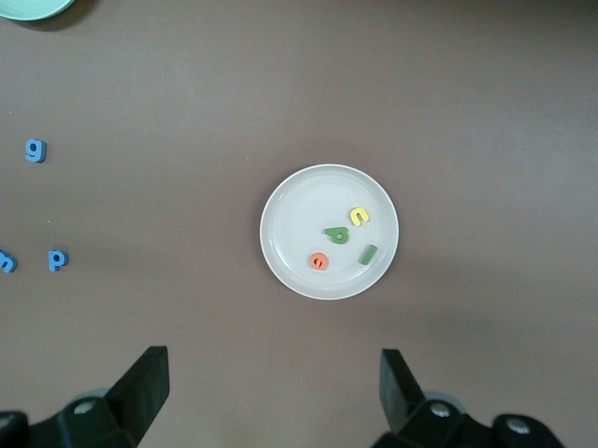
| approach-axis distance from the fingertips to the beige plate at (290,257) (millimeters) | 379 |
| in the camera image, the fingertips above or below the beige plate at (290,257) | below |
